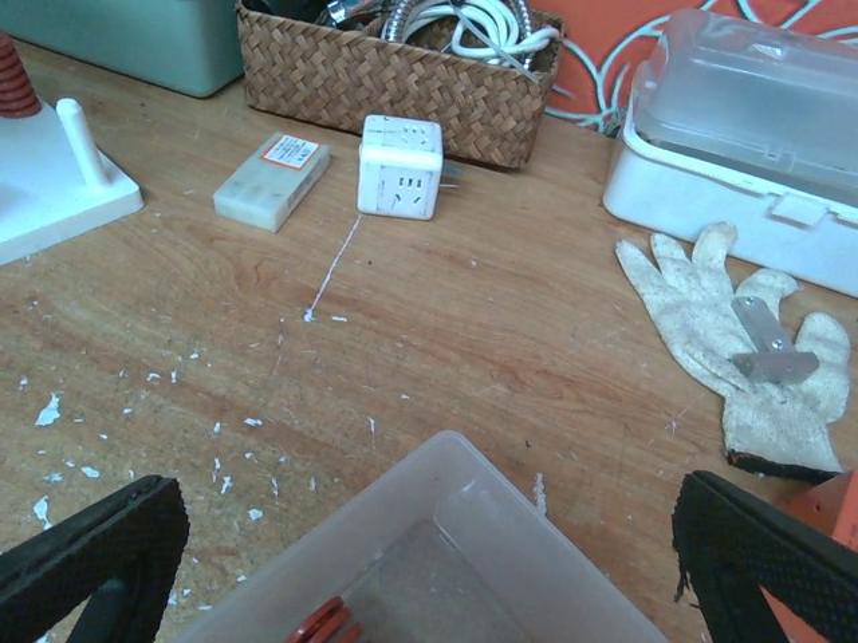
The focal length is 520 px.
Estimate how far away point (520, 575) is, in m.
0.209
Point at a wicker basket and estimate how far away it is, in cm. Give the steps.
Location: (317, 74)
Endpoints: (240, 38), (543, 109)
Size in pixels = sqrt((543 - 240)**2 + (109 - 38)**2) = 311 px
Real size ~ 25.2 cm
Depth = focal length * real size / size in pixels = 520 * 25.2 / 311 = 42.1 cm
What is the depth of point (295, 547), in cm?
17.0
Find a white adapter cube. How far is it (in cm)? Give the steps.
Location: (400, 148)
Endpoints: (394, 216), (406, 118)
Size in pixels = sqrt((406 - 394)**2 + (216 - 118)**2) = 99 px
Real size ~ 7.2 cm
Depth = focal length * real size / size in pixels = 520 * 7.2 / 99 = 37.8 cm
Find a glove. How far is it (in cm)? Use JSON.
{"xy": [775, 425], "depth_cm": 31.2}
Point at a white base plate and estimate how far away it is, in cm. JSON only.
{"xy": [48, 206], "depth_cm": 33.3}
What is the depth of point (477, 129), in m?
0.423
